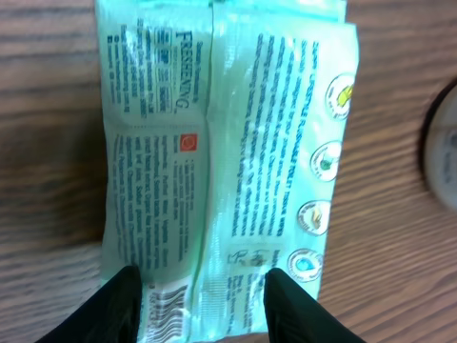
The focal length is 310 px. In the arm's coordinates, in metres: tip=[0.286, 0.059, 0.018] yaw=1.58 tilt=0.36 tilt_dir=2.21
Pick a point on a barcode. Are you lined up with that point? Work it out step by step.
Barcode: pixel (167, 303)
Going straight down, the gripper lands at: (198, 270)
Gap right in the picture ≈ -0.011 m
Gap up in the picture ≈ -0.010 m
Picture right, in the arm's axes = (cos(yaw), sin(yaw)) = (cos(1.58), sin(1.58)) = (-0.009, 1.000)
Picture up, in the arm's axes = (-sin(yaw), cos(yaw)) = (-1.000, -0.009)
Move = gap right · picture right + gap up · picture up = -0.011 · (-0.009, 1.000) + (-0.010) · (-1.000, -0.009) = (0.010, -0.011) m
New position = tip + move = (0.286, 0.059) + (0.010, -0.011) = (0.296, 0.048) m
Length of the move = √(0.010² + (-0.011)²) = 0.015 m
Lined up (within 0.02 m)? 0.015 < 0.02, so yes
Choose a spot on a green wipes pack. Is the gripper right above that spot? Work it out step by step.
Green wipes pack: pixel (228, 74)
Going straight down, the gripper lands at: (198, 270)
Gap right in the picture ≈ 0.010 m
Gap up in the picture ≈ 0.063 m
Picture right, in the arm's axes = (cos(yaw), sin(yaw)) = (cos(1.58), sin(1.58)) = (-0.009, 1.000)
Picture up, in the arm's axes = (-sin(yaw), cos(yaw)) = (-1.000, -0.009)
Move = gap right · picture right + gap up · picture up = 0.010 · (-0.009, 1.000) + 0.063 · (-1.000, -0.009) = (-0.063, 0.009) m
New position = tip + move = (0.286, 0.059) + (-0.063, 0.009) = (0.223, 0.068) m
Length of the move = √((-0.063)² + 0.009²) = 0.064 m
Lined up (within 0.02 m)? 0.064 ≥ 0.02, so no
